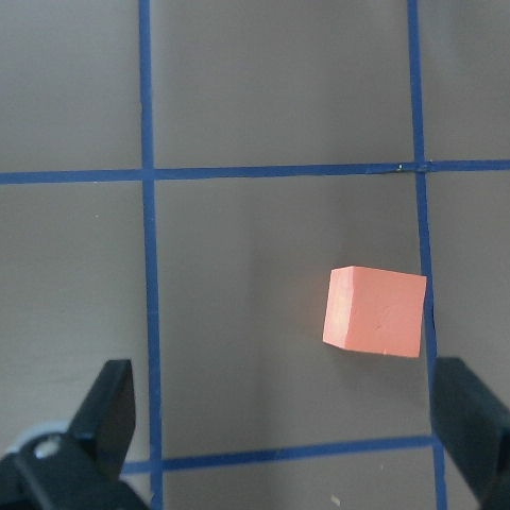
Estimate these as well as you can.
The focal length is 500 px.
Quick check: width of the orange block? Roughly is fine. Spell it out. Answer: seventy-six millimetres
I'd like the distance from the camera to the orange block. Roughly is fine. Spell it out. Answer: three hundred seventy millimetres
